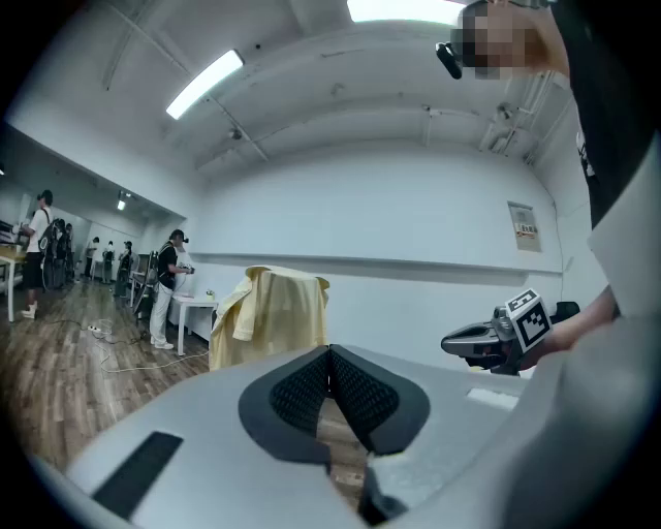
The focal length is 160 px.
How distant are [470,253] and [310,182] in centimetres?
192.4

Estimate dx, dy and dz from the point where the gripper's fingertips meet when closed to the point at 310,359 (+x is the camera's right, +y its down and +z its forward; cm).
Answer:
(-2.0, 0.0, -2.9)

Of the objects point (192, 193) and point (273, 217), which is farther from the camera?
point (192, 193)

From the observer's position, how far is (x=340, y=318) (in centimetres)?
148.2

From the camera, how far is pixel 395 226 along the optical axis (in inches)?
55.56

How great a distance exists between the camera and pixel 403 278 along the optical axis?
4.502 ft

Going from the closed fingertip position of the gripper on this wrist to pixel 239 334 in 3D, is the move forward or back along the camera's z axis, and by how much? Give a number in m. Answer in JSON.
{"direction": "forward", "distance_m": 0.390}

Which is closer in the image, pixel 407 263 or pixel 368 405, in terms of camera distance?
pixel 368 405

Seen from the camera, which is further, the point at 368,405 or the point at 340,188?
the point at 340,188

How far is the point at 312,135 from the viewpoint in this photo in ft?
5.83

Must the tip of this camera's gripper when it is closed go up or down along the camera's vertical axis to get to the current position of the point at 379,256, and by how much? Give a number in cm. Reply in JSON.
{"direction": "up", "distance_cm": 13.1}

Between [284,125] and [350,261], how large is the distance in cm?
195.8

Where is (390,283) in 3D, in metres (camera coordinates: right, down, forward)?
(0.556, 0.172, 1.399)

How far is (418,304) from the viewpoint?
4.232ft

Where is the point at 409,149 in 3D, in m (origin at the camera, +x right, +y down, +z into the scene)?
(0.949, -1.410, 1.525)

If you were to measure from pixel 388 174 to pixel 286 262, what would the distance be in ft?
5.07

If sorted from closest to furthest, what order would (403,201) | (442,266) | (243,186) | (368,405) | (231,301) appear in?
(368,405) < (231,301) < (442,266) < (403,201) < (243,186)

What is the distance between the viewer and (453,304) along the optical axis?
1190 mm

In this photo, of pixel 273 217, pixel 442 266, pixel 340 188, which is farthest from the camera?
pixel 273 217

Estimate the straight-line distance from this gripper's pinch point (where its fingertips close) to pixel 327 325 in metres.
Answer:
1.50

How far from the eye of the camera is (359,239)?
1.49m

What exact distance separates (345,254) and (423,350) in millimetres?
1168

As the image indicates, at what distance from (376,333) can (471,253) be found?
3.803ft

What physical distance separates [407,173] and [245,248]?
220.0 cm

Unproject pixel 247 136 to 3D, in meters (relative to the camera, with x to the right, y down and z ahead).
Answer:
(-1.196, -1.833, 1.697)

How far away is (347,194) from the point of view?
1633 mm

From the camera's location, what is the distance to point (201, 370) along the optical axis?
1.26 metres
